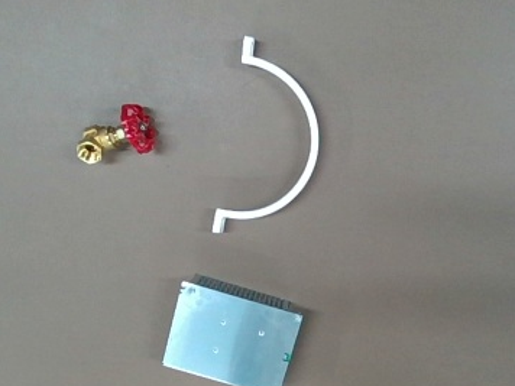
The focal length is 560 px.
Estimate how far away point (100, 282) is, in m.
0.623
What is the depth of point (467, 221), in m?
0.588
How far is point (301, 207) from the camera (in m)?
0.594
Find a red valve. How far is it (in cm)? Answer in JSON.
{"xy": [136, 120], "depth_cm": 55.0}
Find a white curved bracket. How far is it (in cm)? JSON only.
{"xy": [223, 214], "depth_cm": 57.6}
